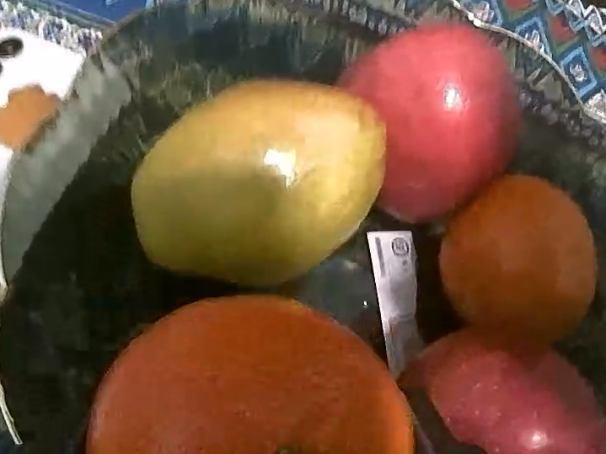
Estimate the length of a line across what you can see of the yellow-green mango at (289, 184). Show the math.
True span ≈ 7.3 cm
Endpoints: (133, 178), (379, 188)
Span in pixels = √((379 - 133)² + (188 - 178)²) = 246 px
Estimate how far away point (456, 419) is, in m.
0.126
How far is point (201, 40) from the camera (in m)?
0.211
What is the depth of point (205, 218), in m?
0.142
